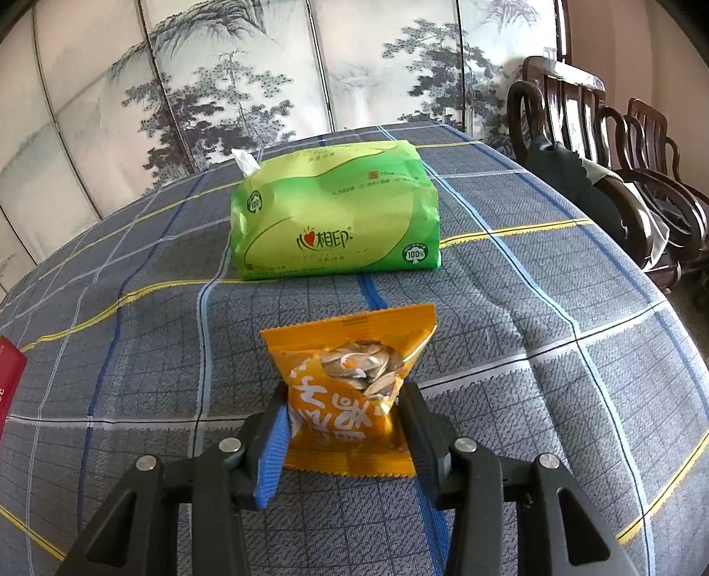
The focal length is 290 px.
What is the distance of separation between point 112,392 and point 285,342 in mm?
149

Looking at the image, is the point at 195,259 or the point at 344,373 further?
the point at 195,259

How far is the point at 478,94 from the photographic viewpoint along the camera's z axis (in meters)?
0.847

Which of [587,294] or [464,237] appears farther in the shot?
[464,237]

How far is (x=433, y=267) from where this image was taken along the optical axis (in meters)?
0.177

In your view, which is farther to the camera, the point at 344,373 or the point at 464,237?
the point at 464,237

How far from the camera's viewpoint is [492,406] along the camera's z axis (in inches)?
4.34

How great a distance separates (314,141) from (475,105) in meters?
0.822

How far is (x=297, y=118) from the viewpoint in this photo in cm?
84.1

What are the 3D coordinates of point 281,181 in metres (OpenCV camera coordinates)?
(-0.044, -0.066, 0.166)

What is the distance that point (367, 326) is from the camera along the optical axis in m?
0.106

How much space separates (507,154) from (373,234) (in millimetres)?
1187

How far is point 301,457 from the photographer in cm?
10.4

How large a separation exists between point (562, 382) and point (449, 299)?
0.077m

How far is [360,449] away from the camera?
9.9 cm

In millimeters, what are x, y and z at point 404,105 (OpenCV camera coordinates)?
(181, -652, 875)

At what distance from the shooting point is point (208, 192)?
353mm
